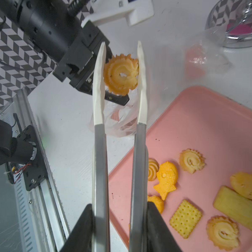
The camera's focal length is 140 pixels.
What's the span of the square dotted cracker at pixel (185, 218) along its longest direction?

The true length of the square dotted cracker at pixel (185, 218), not its pixel size, is 4.7 cm.

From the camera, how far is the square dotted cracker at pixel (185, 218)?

The square dotted cracker at pixel (185, 218) is at a depth of 22.8 cm.

